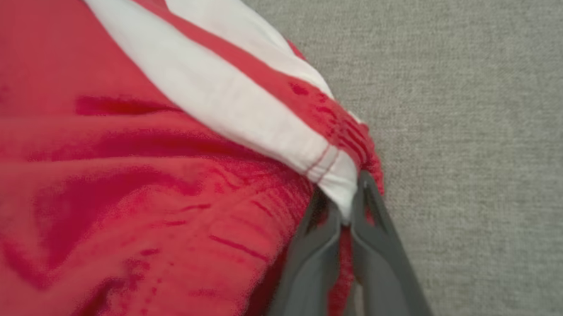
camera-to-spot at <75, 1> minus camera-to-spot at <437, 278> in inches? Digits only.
3.9
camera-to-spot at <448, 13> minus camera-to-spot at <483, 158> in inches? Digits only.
1.3
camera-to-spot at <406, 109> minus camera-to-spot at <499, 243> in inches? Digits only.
1.2
